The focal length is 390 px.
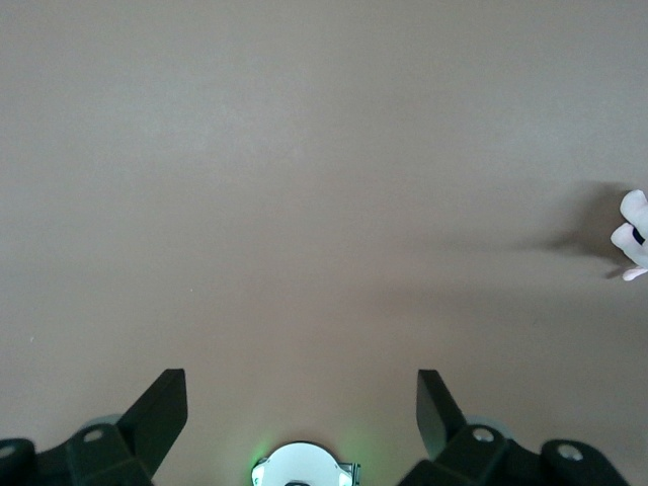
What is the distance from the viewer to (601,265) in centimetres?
62.9

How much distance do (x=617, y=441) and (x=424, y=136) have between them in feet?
2.070

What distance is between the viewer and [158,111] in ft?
2.041

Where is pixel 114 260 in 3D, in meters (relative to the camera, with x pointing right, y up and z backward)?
(-0.365, -0.023, -0.672)

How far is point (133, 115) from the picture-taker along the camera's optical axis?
625 mm

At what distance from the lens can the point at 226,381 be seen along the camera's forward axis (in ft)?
2.304

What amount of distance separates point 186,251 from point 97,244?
0.516ft

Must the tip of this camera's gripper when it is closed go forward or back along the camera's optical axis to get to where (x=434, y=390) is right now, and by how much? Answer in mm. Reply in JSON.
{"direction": "back", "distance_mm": 33}

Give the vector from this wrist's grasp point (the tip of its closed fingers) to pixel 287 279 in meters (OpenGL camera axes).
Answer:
(-0.056, 0.007, -0.496)

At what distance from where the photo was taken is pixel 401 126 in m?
0.605

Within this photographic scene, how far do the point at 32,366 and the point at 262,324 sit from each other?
17.45 inches

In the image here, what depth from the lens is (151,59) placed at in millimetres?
608

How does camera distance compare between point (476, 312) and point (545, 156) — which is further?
point (476, 312)

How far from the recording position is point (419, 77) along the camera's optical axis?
1.939 feet

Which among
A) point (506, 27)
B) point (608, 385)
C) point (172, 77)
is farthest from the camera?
point (608, 385)

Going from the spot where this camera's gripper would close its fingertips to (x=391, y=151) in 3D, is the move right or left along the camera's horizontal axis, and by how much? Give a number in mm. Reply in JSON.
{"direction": "right", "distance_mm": 111}

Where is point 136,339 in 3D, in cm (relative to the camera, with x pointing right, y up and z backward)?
(-34.1, -16.5, -69.7)

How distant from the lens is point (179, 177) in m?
0.639

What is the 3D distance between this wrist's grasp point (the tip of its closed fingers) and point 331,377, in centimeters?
55.1

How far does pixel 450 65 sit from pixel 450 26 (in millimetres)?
54

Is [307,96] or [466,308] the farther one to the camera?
[466,308]

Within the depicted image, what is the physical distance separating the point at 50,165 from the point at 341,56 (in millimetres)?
510

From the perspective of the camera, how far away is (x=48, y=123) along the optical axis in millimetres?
635

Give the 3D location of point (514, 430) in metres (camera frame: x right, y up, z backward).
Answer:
(0.334, -0.326, -0.690)

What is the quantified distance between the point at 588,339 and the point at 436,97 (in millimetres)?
474

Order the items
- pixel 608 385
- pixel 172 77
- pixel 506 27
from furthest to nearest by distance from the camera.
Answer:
pixel 608 385 → pixel 172 77 → pixel 506 27

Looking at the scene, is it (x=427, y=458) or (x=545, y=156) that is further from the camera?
(x=427, y=458)
